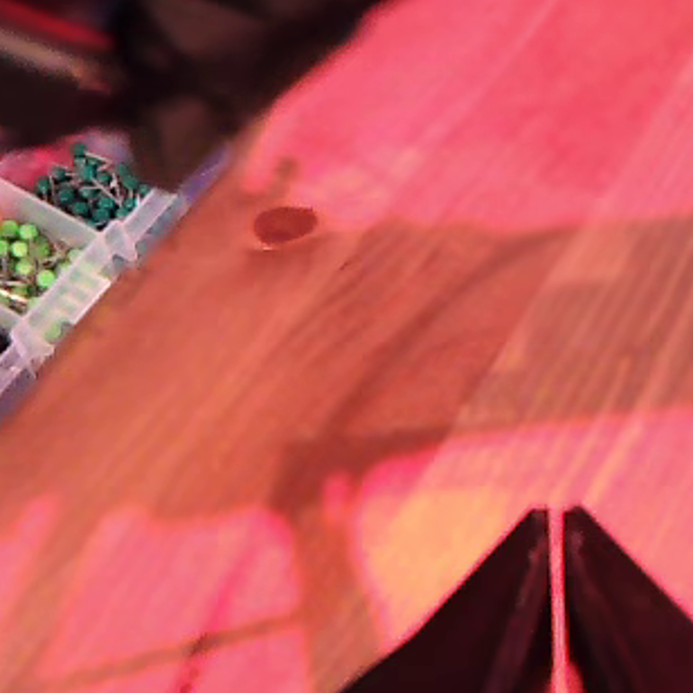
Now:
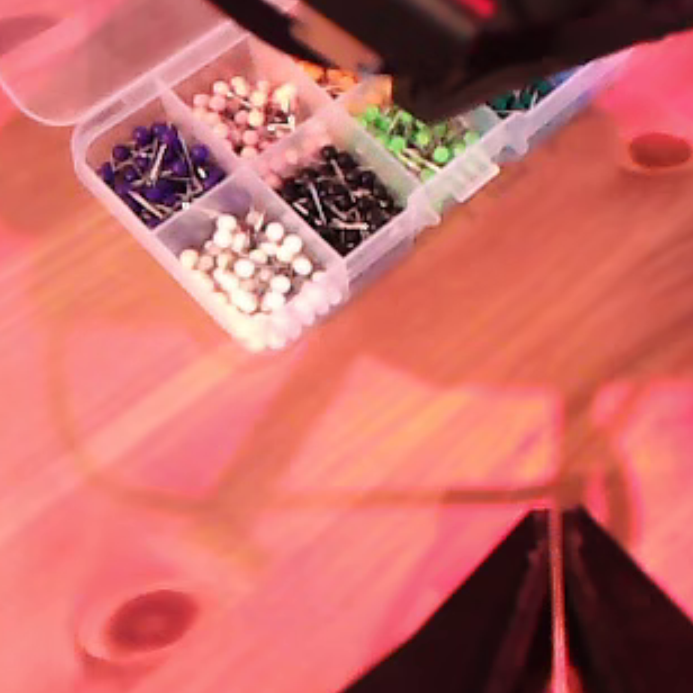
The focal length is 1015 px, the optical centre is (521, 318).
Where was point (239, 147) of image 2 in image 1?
out of view
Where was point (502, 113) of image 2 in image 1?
[100, 225]
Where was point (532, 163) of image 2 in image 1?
[152, 264]
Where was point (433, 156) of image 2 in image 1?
[37, 283]
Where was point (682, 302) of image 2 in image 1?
[335, 367]
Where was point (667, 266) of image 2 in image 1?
[312, 336]
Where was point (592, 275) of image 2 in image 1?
[239, 363]
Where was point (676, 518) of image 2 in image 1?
[367, 580]
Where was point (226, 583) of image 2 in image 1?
out of view
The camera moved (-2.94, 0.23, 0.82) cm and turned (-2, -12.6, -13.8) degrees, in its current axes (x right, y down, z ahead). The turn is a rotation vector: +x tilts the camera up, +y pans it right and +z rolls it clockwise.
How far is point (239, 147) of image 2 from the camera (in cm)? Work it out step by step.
Same point in image 1: out of view, so can't triangulate
Estimated depth ~ 23.5 cm
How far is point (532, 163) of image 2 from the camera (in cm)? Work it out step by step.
Same point in image 1: (152, 264)
Lens distortion: small
Corrected for the turn = (152, 264) rotated by (2, 12.6, 13.8) degrees = (413, 176)
Parallax in x = 413 - 532 = -119 px
Pixels from centre = 413 - 521 = -108 px
Depth = (focal length * move right - pixels from centre * move ahead) / parallax = (1015 * (-2.94) - (-108) * 0.82) / (-119) = (-2984.1 - (-88.56)) / (-119) = -2895.54 / (-119) = 24.3 cm
